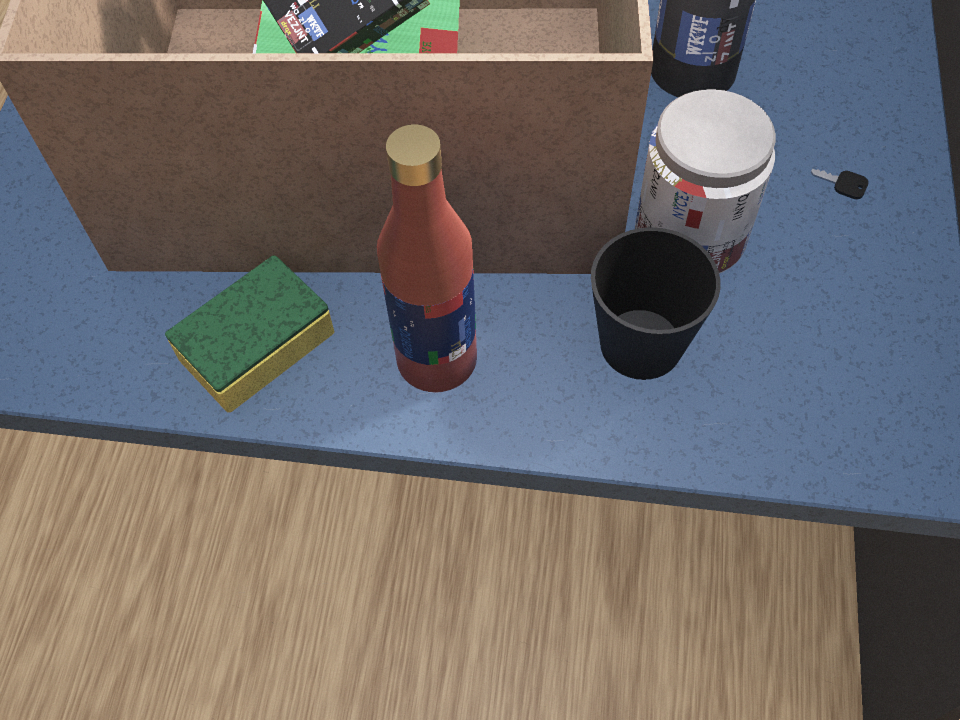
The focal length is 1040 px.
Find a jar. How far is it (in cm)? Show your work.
Pixel: (708, 171)
Edges: (684, 234), (731, 92)
Span in the image = sqrt((731 - 684)^2 + (234 - 92)^2) = 150 px
Physical span: about 10.5 cm
Distance from the camera = focal length * physical span / span in the image = 1040 * 10.5 / 150 = 72.8 cm
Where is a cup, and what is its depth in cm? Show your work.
Pixel: (651, 297)
Edges: (605, 357), (685, 235)
Span in the image = sqrt((685 - 605)^2 + (357 - 235)^2) = 146 px
Physical span: about 10.3 cm
Distance from the camera = focal length * physical span / span in the image = 1040 * 10.3 / 146 = 73.4 cm
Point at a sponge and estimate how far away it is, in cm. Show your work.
Pixel: (251, 333)
Edges: (193, 375), (309, 287)
Span in the image = sqrt((309 - 193)^2 + (375 - 287)^2) = 146 px
Physical span: about 10.4 cm
Distance from the camera = focal length * physical span / span in the image = 1040 * 10.4 / 146 = 74.1 cm
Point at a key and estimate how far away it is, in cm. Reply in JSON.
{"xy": [845, 182], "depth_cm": 84.5}
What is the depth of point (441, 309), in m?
0.665
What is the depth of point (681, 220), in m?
0.745
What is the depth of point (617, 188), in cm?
71.9
